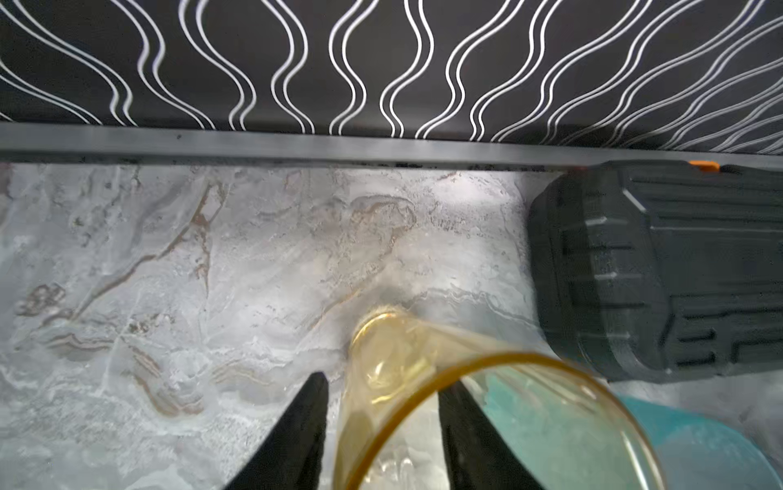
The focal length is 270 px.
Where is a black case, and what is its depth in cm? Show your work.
Pixel: (656, 240)
Edges: (655, 161), (655, 381)
Size in pixels = 381 - 161 = 220 px
Physical size ≈ 13.7 cm
Distance from the camera = focal length · physical size / size in pixels = 270 · 13.7 / 220 = 16.8 cm
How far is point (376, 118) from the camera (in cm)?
23.7
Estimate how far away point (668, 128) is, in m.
0.290
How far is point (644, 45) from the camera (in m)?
0.192
